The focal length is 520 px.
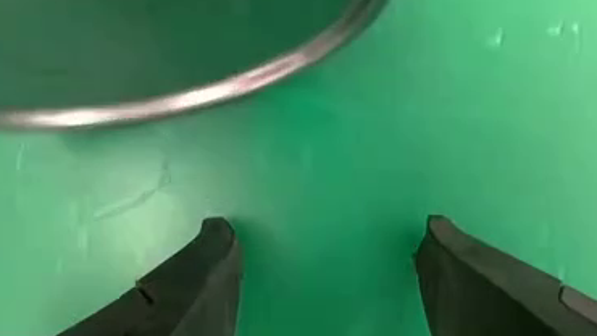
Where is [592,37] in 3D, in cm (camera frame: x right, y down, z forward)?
(6.7, -3.0, 12.0)

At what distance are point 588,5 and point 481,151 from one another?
43 mm

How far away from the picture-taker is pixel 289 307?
11.2 centimetres

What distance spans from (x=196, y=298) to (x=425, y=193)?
0.204 ft

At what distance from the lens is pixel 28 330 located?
0.365ft

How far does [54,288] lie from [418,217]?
8.1 cm

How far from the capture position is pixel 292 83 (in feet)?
0.390

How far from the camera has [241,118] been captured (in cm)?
11.7

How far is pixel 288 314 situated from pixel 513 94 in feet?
0.229

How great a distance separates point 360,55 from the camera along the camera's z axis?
11.9cm

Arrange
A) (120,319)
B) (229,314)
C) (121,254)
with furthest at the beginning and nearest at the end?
(121,254), (229,314), (120,319)

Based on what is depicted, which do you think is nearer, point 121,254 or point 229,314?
point 229,314

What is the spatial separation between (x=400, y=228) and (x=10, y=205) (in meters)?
0.087

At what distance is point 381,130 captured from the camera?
0.117 m

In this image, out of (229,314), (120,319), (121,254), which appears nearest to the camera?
(120,319)

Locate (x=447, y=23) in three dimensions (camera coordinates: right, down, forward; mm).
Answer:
(34, -33, 120)

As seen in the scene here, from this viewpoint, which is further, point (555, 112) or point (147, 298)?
point (555, 112)

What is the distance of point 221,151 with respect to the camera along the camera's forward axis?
0.117 m

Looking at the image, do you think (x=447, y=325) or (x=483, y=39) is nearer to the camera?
(x=447, y=325)

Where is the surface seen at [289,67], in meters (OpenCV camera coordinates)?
(-0.002, -0.021, 0.109)

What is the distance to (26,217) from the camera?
0.375 feet

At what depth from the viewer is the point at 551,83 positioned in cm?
11.9

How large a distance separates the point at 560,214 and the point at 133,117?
9.6cm
